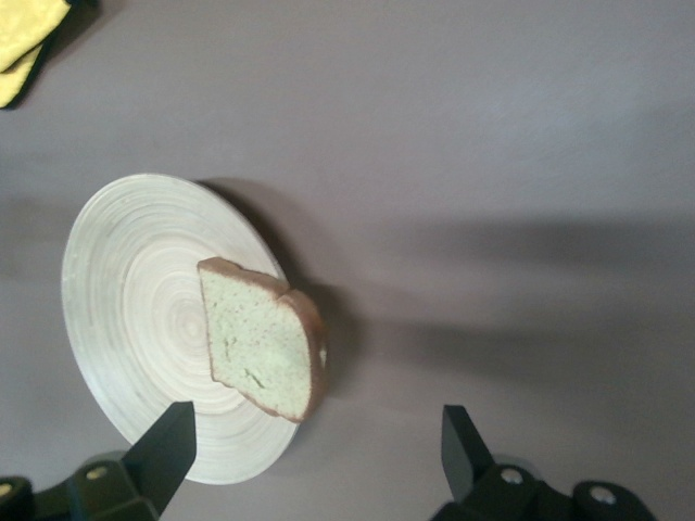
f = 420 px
Query: how far left right up down to get on the plate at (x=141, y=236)
1) 19 cm left, 6 cm down
2) 19 cm right, 6 cm up
3) 19 cm left, 6 cm up
4) 19 cm right, 6 cm down
Result: 3
Query: The gripper must shift which way to line up with the bread, left or right?
1) left
2) right
Result: 1
Query: I need the approach-axis distance from the fingertips to the plate.
1) 25 cm
2) 18 cm
3) 36 cm
4) 12 cm
Result: 1
